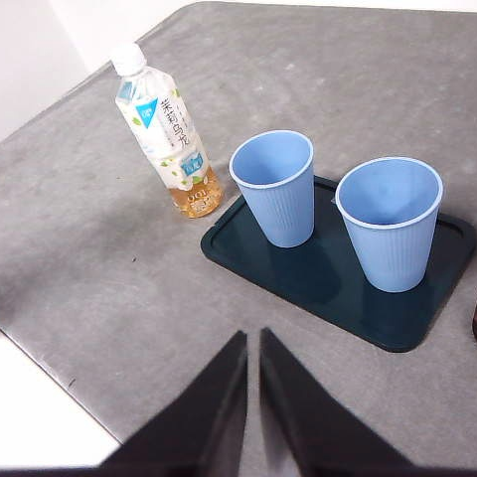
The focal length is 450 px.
Depth to the tray at [317, 275], please.
45.7 centimetres.
If you measured the bottle at [149, 101] with a tape, what would you get along its longest side?
21.1 centimetres.
Is the bottle at [149, 101] more than 10 centimetres wide, edge to edge?
No.
In this picture, how far from the camera is the bottle at [149, 101]?
45.5 centimetres.
